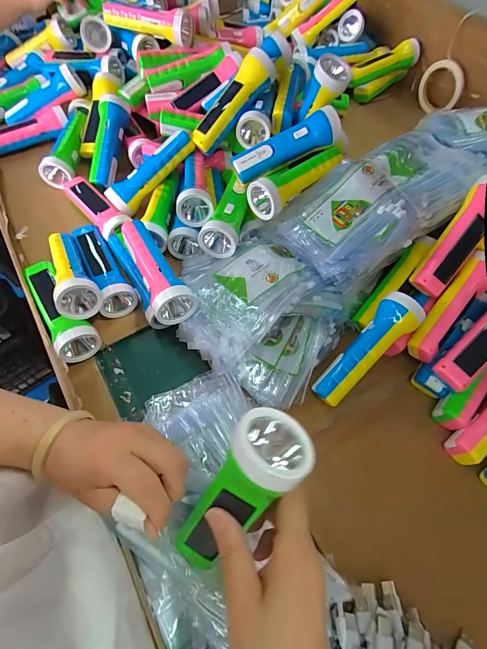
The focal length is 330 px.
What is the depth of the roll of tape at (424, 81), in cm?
73.0
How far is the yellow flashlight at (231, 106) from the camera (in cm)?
52.7
